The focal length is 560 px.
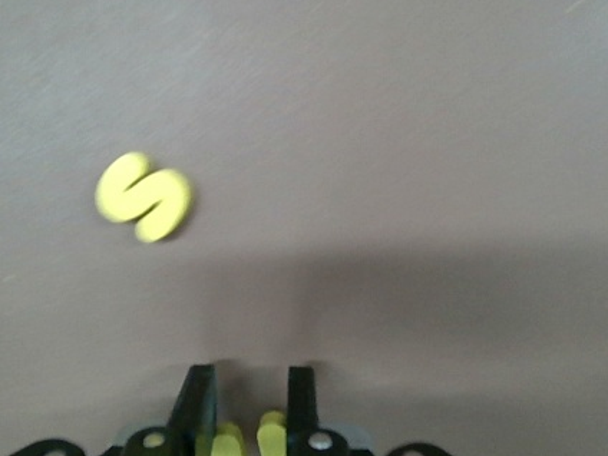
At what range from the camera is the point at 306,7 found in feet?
0.527

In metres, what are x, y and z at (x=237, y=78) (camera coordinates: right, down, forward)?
(-0.020, -0.044, 0.161)

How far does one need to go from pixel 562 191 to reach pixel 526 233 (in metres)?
0.017

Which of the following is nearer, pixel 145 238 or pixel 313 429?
pixel 313 429

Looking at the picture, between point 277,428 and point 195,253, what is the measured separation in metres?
0.055

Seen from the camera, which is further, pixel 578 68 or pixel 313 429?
pixel 578 68

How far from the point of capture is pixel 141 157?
6.22 inches

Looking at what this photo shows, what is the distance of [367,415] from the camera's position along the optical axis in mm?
172

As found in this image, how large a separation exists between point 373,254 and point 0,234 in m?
0.111

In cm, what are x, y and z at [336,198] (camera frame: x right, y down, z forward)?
(1.0, -0.9, 16.6)

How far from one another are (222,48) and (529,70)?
9.2 cm

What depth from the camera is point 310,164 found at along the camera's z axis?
16.4 cm

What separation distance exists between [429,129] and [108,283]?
0.348 feet

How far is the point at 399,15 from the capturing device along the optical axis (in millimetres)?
162

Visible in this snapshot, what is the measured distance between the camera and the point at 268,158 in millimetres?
164

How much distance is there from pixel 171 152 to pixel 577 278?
0.420 feet

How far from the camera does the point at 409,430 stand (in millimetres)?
172

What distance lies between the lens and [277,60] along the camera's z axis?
0.161 m

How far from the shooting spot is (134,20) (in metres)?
0.159

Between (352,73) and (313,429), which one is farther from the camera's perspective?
(352,73)

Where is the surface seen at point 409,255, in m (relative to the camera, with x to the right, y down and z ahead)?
(0.032, 0.008, 0.168)
